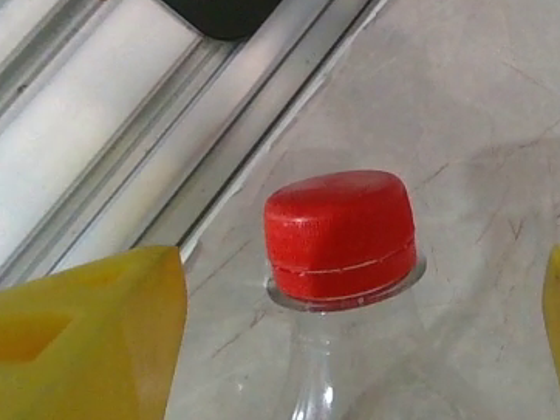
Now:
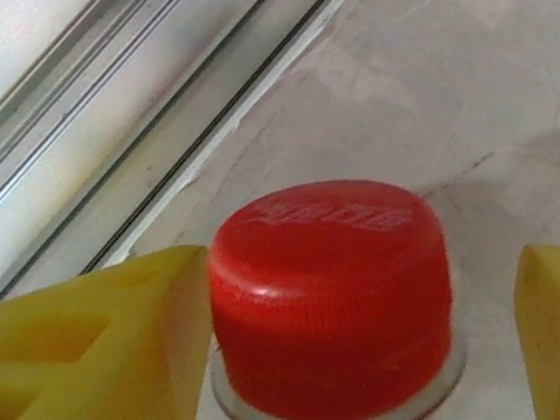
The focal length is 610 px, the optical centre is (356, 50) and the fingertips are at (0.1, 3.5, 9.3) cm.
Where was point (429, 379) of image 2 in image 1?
[402, 277]
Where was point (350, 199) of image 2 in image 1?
[345, 175]
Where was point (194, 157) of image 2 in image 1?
[240, 173]
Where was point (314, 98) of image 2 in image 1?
[320, 129]
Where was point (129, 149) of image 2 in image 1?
[194, 170]
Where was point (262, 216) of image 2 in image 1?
[292, 187]
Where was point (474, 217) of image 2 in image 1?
[438, 212]
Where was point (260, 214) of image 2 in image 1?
[290, 186]
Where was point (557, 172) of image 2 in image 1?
[497, 177]
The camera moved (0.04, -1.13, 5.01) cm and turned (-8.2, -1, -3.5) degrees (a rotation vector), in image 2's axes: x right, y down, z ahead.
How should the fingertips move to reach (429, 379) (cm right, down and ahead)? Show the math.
Match in image 1: (402, 277)
Lens distortion: small
Without the rotation = (402, 277) rotated by (8.2, 1, 3.5) degrees = (400, 185)
Disparity in y = 185 - 379 = -194 px
Pixels from centre = 185 - 50 = 135 px
Depth = (focal length * move down - pixels from centre * move ahead) / disparity = (610 * (-1.13) - 135 * 5.01) / (-194) = (-689.3 - 676.35) / (-194) = -1365.65 / (-194) = 7.0 cm
Right of the camera = (x - centre x) * depth / focal length = (429 - 356) * 7.0 / 610 = 0.8 cm
Down from the camera = (y - centre y) * depth / focal length = (379 - 50) * 7.0 / 610 = 3.8 cm
From the fingertips = (right, down, depth) - fingertips = (0.8, 3.8, 7.0) - (0.1, 3.5, 9.3) = (0.7, 0.3, -2.3) cm
If I closed now, would that point be between the fingertips? yes
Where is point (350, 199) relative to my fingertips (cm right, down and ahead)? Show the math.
Match in image 1: (345, 175)
Lens distortion: small
Without the rotation = (345, 175) rotated by (8.2, 1, 3.5) degrees = (351, 86)
Disparity in y = 86 - 199 = -113 px
Pixels from centre = 86 - 50 = 36 px
Depth = (focal length * move down - pixels from centre * move ahead) / disparity = (610 * (-1.13) - 36 * 5.01) / (-113) = (-689.3 - 180.36) / (-113) = -869.66 / (-113) = 7.7 cm
Right of the camera = (x - centre x) * depth / focal length = (350 - 356) * 7.7 / 610 = -0.1 cm
Down from the camera = (y - centre y) * depth / focal length = (199 - 50) * 7.7 / 610 = 1.9 cm
From the fingertips = (right, down, depth) - fingertips = (-0.1, 1.9, 7.7) - (0.1, 3.5, 9.3) = (-0.2, -1.6, -1.6) cm
If I closed now, would that point be between the fingertips? no
